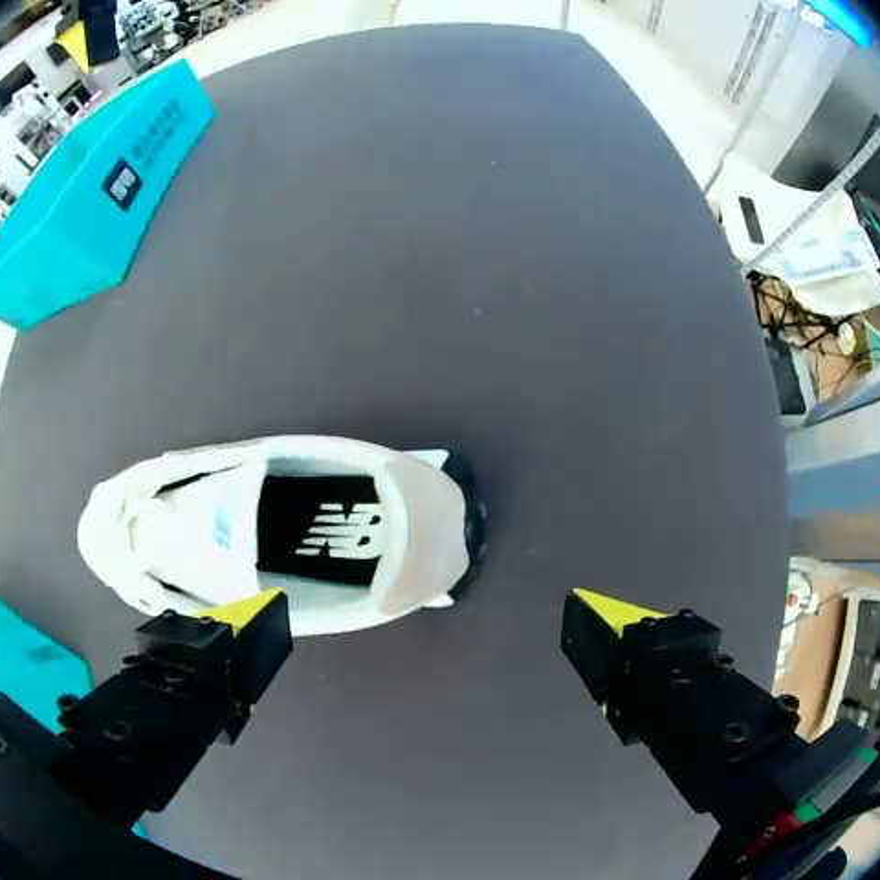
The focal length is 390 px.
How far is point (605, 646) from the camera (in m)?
0.08
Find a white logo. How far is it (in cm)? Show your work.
Position in the image: (352, 536)
Endpoints: (339, 505), (339, 556)
Size in the image = 556 - 505 = 51 px
True size ≈ 2.7 cm
Depth = focal length · true size / size in the image = 390 · 2.7 / 51 = 20.6 cm
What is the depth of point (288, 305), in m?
0.27
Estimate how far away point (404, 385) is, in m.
0.25
